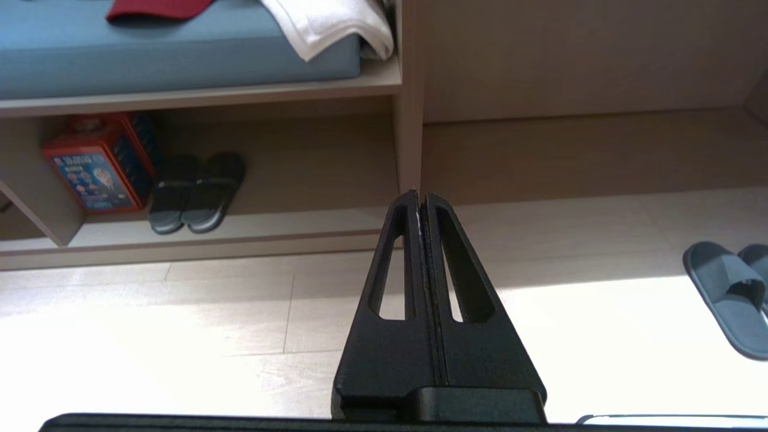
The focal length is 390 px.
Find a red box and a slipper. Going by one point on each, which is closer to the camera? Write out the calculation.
Red box: pixel (92, 156), depth ~ 85.2 cm
Slipper: pixel (222, 171), depth ~ 101.2 cm
Depths: 85.2 < 101.2
Answer: red box
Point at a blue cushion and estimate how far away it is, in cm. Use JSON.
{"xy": [70, 56], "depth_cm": 61.7}
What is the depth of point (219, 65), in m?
0.64
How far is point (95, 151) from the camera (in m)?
0.84
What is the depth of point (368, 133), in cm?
115.9
